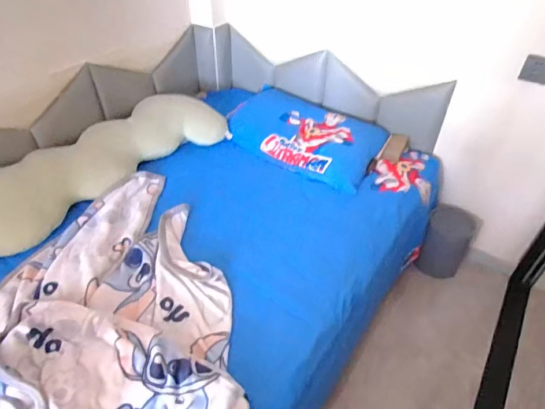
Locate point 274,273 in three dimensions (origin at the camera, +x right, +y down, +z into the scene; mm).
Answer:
(7, 190, 1084)

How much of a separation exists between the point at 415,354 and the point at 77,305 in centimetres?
102.8

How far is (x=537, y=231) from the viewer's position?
1.34 m

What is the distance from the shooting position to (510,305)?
55.87 inches

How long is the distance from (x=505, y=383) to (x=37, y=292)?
1.38m

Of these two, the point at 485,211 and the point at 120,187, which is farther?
the point at 485,211

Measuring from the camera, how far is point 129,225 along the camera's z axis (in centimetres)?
115.9

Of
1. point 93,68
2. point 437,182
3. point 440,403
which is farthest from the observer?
point 437,182

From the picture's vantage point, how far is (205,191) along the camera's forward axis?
133.1 centimetres

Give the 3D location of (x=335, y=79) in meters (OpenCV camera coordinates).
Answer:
(0.236, -0.467, 1.464)

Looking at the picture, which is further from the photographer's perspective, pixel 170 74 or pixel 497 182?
pixel 170 74

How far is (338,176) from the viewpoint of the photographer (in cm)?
132.6

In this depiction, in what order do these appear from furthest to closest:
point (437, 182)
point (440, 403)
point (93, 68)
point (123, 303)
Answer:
point (437, 182), point (93, 68), point (440, 403), point (123, 303)

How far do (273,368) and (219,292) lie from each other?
232 millimetres

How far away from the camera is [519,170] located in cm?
126.0

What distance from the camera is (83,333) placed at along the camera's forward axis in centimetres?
84.8

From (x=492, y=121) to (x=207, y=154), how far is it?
0.96 meters

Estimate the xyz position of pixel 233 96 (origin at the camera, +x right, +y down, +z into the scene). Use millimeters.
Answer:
(-167, -458, 1671)

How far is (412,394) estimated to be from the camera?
119.8cm

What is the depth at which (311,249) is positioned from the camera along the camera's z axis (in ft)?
3.81

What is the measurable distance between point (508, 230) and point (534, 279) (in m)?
0.22

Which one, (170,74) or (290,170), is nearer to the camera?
(290,170)

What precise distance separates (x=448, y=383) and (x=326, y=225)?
0.62 meters
